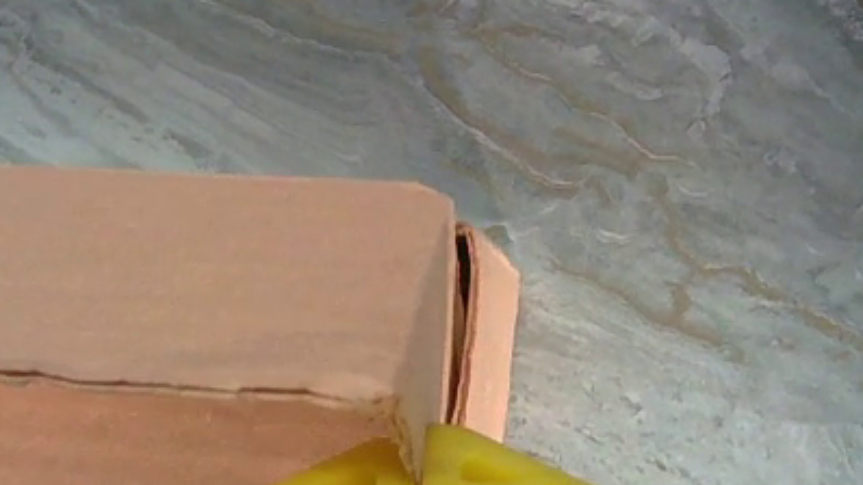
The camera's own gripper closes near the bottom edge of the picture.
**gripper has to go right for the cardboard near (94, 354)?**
no

